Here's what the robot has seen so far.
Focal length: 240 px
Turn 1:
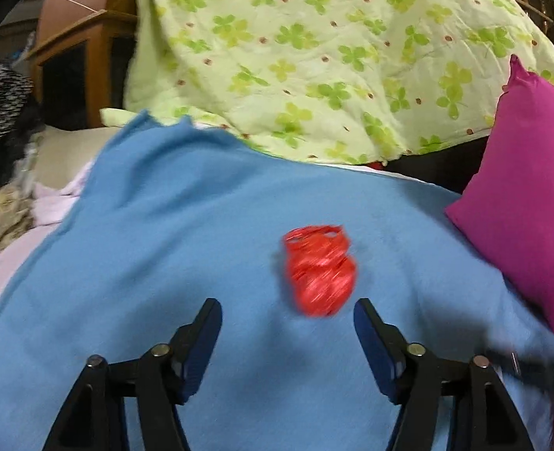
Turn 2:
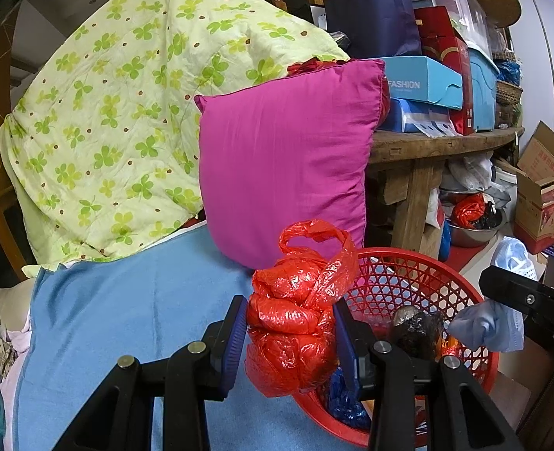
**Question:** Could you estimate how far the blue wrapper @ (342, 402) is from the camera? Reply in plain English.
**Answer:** Along the camera's viewing axis, the blue wrapper @ (342, 402) is 7.7 in out.

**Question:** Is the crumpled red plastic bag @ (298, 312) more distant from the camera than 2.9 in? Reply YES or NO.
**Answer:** YES

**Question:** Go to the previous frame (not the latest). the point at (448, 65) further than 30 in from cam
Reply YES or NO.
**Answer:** NO

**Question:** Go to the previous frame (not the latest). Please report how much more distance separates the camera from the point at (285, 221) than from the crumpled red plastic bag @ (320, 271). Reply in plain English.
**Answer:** The camera's distance to the point at (285, 221) is greater than its distance to the crumpled red plastic bag @ (320, 271) by 5.2 in.

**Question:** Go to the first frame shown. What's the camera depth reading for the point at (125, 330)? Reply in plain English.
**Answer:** The point at (125, 330) has a depth from the camera of 6.6 in.

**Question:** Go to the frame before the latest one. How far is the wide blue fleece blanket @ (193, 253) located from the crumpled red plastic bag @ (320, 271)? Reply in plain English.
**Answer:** In the real scene, the wide blue fleece blanket @ (193, 253) and the crumpled red plastic bag @ (320, 271) are separated by 5.7 in, point to point.

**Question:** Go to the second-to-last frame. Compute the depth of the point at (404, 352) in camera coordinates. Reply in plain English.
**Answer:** In camera coordinates, the point at (404, 352) has a depth of 2.6 in.

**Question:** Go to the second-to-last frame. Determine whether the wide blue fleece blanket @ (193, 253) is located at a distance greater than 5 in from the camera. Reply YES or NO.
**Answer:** YES

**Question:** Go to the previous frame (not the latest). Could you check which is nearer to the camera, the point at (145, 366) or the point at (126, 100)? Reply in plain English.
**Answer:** When the point at (145, 366) and the point at (126, 100) are compared by distance to the camera, the closer is the point at (145, 366).

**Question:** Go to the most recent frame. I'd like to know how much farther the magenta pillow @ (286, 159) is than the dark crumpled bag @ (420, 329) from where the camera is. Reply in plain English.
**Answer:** The extra depth of the magenta pillow @ (286, 159) over the dark crumpled bag @ (420, 329) is 4.0 in.

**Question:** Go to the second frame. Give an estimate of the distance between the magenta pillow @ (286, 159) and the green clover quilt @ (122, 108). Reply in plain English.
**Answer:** The segment joining the magenta pillow @ (286, 159) and the green clover quilt @ (122, 108) has a length of 34.3 in.

